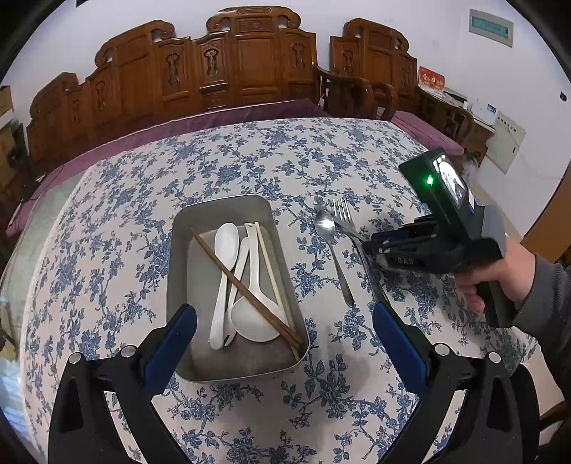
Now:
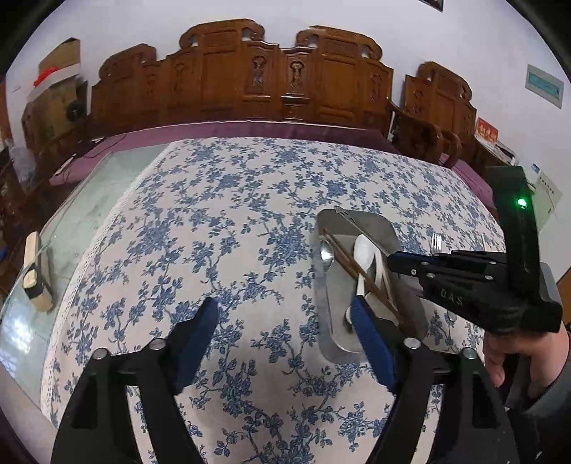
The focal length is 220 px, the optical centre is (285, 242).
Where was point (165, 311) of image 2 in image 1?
[75, 342]
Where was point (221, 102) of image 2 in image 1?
[143, 109]
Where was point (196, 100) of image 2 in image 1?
[119, 114]
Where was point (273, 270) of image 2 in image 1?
[147, 286]
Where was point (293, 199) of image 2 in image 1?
[178, 199]
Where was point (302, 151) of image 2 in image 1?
[203, 141]
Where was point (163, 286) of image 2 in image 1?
[72, 319]
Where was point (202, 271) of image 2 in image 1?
[96, 298]
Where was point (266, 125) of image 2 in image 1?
[187, 122]
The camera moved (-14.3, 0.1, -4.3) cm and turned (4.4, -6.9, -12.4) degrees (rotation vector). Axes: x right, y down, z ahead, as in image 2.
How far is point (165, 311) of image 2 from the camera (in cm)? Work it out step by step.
Match in image 1: (75, 342)
Lens distortion: too large to triangulate
Estimated depth ≈ 24.6 cm
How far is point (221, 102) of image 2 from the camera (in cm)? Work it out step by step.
Match in image 1: (143, 109)
Lens distortion: too large to triangulate
Estimated depth ≈ 105.6 cm
